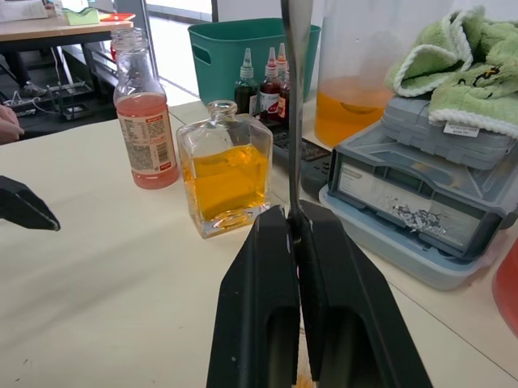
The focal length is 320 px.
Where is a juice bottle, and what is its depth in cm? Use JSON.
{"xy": [139, 96], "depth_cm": 36.8}
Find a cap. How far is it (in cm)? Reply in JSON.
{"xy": [247, 69], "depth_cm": 50.8}
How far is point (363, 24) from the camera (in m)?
0.42
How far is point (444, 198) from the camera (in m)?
0.28
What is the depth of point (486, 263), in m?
0.30
